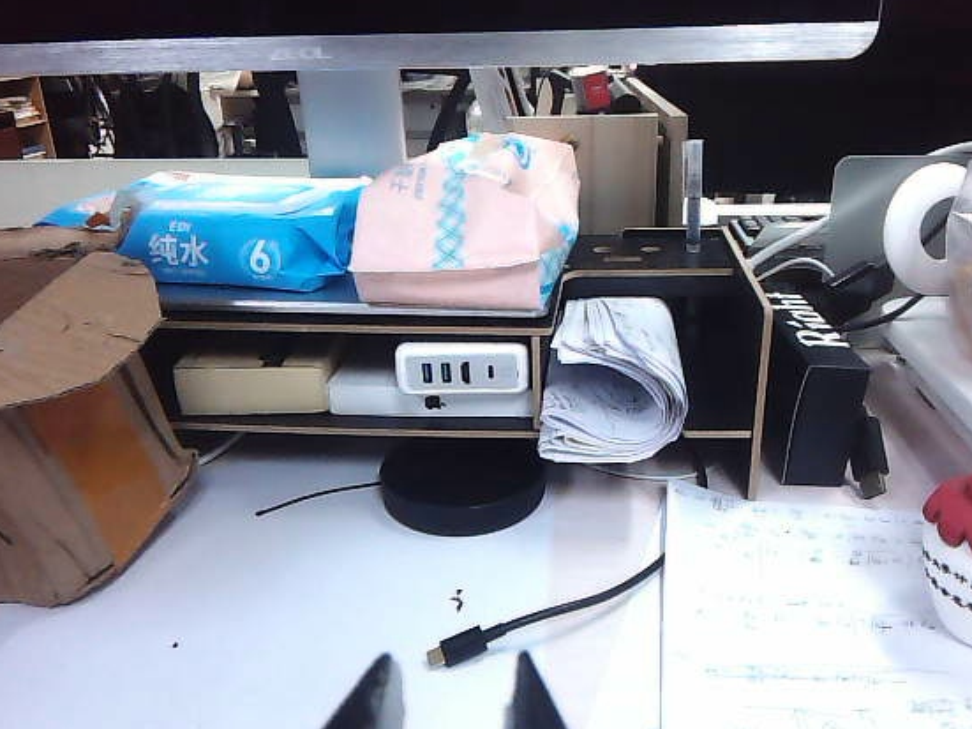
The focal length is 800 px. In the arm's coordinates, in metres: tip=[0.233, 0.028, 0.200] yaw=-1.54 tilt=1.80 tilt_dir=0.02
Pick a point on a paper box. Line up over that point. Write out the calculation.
Paper box: at (76, 466)
Where the gripper would land: below the image
Offset right in the image ≈ -0.211 m
Offset up in the image ≈ 0.257 m
Image right, in the arm's axes = (cos(yaw), sin(yaw)) = (cos(-1.54), sin(-1.54)) = (0.031, -1.000)
Image up, in the arm's axes = (-sin(yaw), cos(yaw)) = (1.000, 0.031)
Move = offset right × image right + offset up × image up = -0.211 × (0.031, -1.000) + 0.257 × (1.000, 0.031) = (0.250, 0.219) m
Goal = tip + move = (0.233, 0.028) + (0.250, 0.219) = (0.483, 0.247) m
Length of the move = √(0.250² + 0.219²) = 0.332 m
Lined up before the move (within 0.02 m)? 0.332 ≥ 0.02, so no
